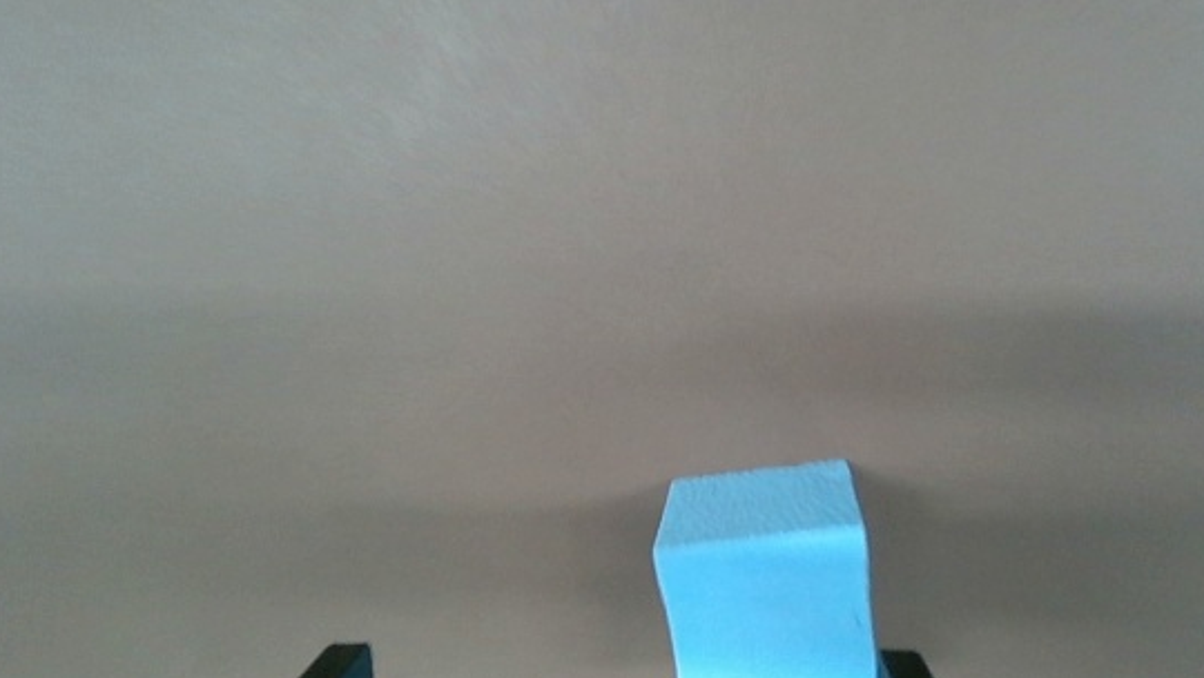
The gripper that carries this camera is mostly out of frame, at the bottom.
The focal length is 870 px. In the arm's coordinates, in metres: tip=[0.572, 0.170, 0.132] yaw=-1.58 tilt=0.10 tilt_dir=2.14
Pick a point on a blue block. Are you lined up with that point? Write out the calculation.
Blue block: pixel (761, 551)
Going straight down, the gripper lands at: (687, 463)
Gap right in the image ≈ 0.024 m
Gap up in the image ≈ -0.005 m
Image right, in the arm's axes = (cos(yaw), sin(yaw)) = (cos(-1.58), sin(-1.58)) = (-0.009, -1.000)
Image up, in the arm's axes = (-sin(yaw), cos(yaw)) = (1.000, -0.009)
Move = gap right × image right + gap up × image up = 0.024 × (-0.009, -1.000) + (-0.005) × (1.000, -0.009) = (-0.005, -0.024) m
Target = tip + move = (0.572, 0.170) + (-0.005, -0.024) = (0.567, 0.146) m
Distance to move = √((-0.005)² + (-0.024)²) = 0.025 m
Lined up (within 0.02 m)? 0.025 ≥ 0.02, so no
